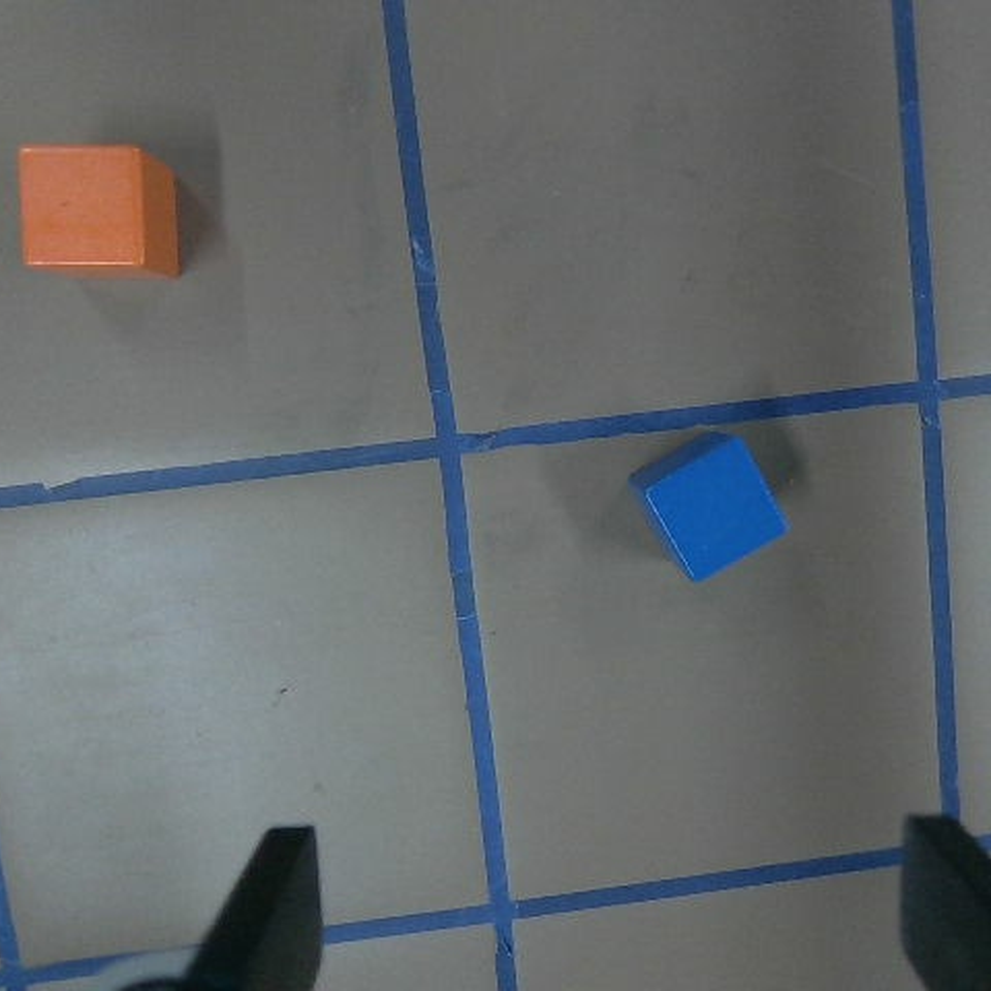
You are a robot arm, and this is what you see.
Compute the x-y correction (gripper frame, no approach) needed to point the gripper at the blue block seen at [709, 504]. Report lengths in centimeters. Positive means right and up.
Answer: (6.4, 2.5)
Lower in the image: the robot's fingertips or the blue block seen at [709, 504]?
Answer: the robot's fingertips
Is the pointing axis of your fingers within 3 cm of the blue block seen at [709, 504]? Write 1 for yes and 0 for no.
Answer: 0
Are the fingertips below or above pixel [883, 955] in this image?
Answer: above
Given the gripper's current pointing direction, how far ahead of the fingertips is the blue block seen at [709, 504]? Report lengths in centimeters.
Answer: 26.5
